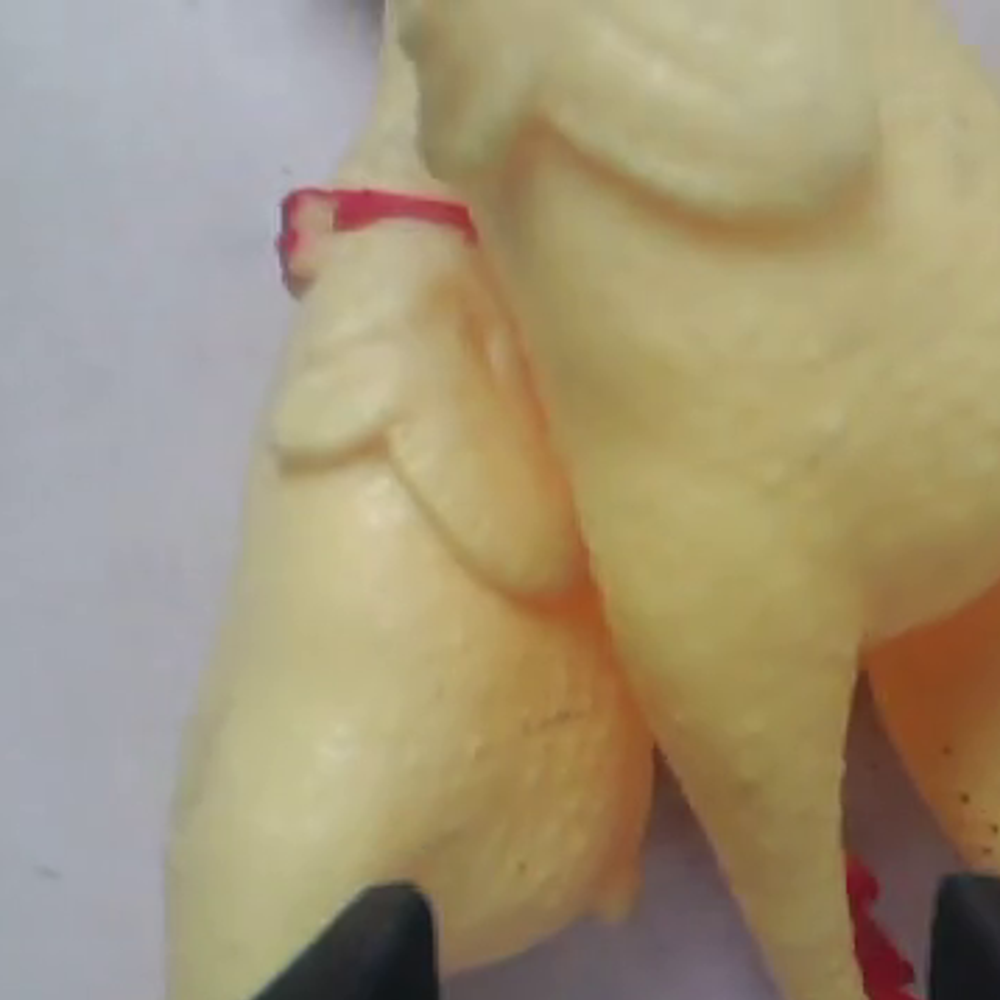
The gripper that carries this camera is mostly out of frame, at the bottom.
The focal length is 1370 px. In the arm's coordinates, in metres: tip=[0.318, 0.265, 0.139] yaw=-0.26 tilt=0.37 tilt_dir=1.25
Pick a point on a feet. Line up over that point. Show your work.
Feet: at (886, 965)
Where the gripper would land: (653, 822)
Offset right in the image ≈ 0.047 m
Offset up in the image ≈ -0.034 m
Image right, in the arm's axes = (cos(yaw), sin(yaw)) = (cos(-0.26), sin(-0.26)) = (0.966, -0.257)
Image up, in the arm's axes = (-sin(yaw), cos(yaw)) = (0.257, 0.966)
Move = offset right × image right + offset up × image up = 0.047 × (0.966, -0.257) + (-0.034) × (0.257, 0.966) = (0.037, -0.045) m
Goal = tip + move = (0.318, 0.265) + (0.037, -0.045) = (0.355, 0.220) m
Length of the move = √(0.037² + (-0.045)²) = 0.058 m
Lined up before the move (within 0.02 m)? 0.058 ≥ 0.02, so no
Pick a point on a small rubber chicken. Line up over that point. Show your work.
Small rubber chicken: at (420, 713)
Where the gripper would land: (653, 822)
Offset right in the image ≈ -0.033 m
Offset up in the image ≈ 0.018 m
Image right, in the arm's axes = (cos(yaw), sin(yaw)) = (cos(-0.26), sin(-0.26)) = (0.966, -0.257)
Image up, in the arm's axes = (-sin(yaw), cos(yaw)) = (0.257, 0.966)
Move = offset right × image right + offset up × image up = -0.033 × (0.966, -0.257) + 0.018 × (0.257, 0.966) = (-0.027, 0.026) m
Goal = tip + move = (0.318, 0.265) + (-0.027, 0.026) = (0.291, 0.291) m
Length of the move = √((-0.027)² + 0.026²) = 0.037 m
Lined up before the move (within 0.02 m)? 0.037 ≥ 0.02, so no
